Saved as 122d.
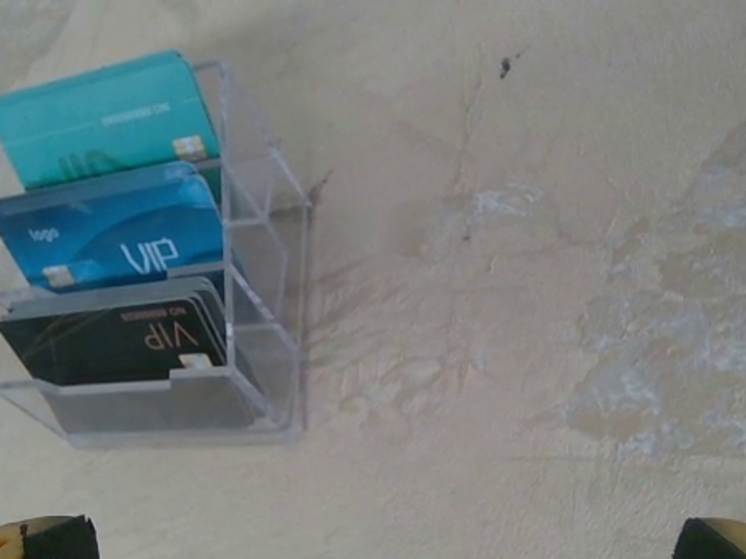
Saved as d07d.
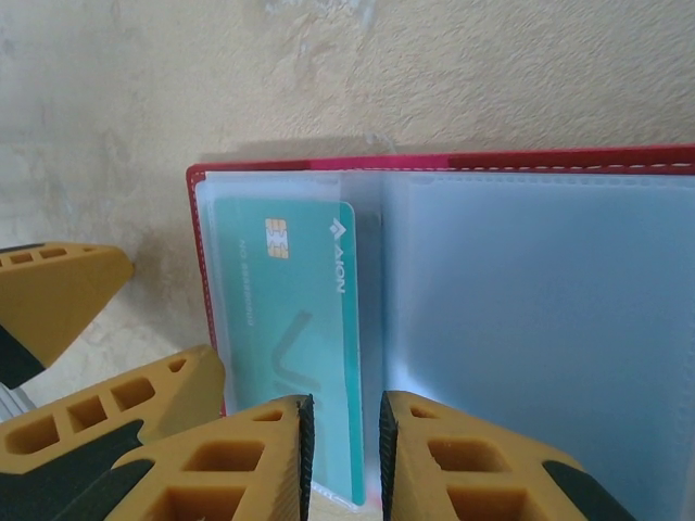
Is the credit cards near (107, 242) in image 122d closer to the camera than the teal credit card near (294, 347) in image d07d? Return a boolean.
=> false
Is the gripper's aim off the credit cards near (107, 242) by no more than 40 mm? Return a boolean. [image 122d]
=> false
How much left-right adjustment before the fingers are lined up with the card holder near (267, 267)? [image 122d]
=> left: 44 mm
